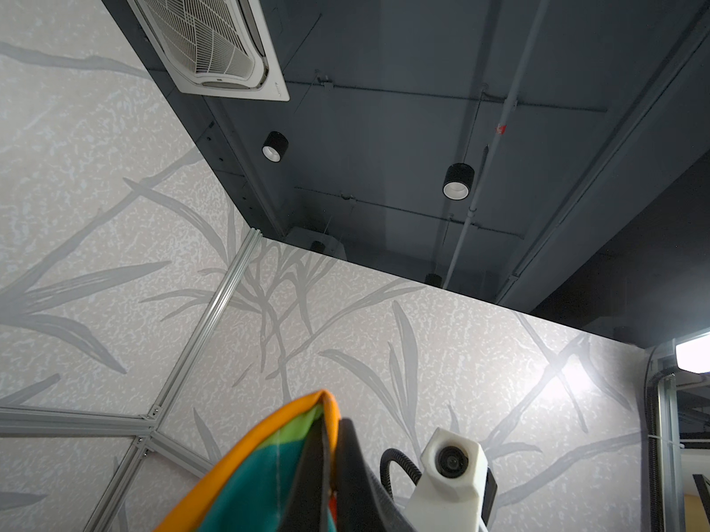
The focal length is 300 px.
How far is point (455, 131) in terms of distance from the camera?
271.7 cm

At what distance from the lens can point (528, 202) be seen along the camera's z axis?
3066 mm

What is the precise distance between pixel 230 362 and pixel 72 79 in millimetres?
631

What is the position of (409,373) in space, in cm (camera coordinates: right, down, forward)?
(12.7, 24.2, 73.0)

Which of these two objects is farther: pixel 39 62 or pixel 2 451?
pixel 2 451

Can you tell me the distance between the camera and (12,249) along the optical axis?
0.40 metres

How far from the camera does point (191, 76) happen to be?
200.5 centimetres

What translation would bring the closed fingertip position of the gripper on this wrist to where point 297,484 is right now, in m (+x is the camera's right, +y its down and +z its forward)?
(-0.005, -0.004, -0.027)

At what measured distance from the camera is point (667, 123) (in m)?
1.72

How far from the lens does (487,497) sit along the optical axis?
0.20 m

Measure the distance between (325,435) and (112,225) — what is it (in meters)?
0.64

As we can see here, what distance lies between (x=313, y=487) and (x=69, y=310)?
2.138 ft

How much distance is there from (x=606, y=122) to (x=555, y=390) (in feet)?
7.55

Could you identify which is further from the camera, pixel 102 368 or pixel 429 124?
pixel 429 124

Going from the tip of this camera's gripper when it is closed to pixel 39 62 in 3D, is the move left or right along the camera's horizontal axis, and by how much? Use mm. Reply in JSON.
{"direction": "left", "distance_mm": 424}

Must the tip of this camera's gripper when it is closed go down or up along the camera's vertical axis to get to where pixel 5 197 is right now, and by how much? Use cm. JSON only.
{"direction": "up", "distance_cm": 14.1}

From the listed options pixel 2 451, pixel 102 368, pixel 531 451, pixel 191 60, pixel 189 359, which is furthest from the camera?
pixel 191 60

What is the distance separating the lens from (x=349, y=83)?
2661mm

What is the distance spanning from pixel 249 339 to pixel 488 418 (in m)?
0.61

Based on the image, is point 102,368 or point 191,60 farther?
point 191,60

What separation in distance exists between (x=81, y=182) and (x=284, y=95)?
1740 mm

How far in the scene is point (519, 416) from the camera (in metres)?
0.67

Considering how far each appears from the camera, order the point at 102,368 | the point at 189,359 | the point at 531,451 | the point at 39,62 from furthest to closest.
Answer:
1. the point at 189,359
2. the point at 531,451
3. the point at 102,368
4. the point at 39,62

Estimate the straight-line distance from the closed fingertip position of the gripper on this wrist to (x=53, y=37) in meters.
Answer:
0.61

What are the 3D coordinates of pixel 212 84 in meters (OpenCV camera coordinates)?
(-0.995, -1.181, 2.005)

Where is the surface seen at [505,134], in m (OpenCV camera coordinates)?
(1.250, -1.033, 2.602)

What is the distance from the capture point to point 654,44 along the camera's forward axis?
6.103 ft
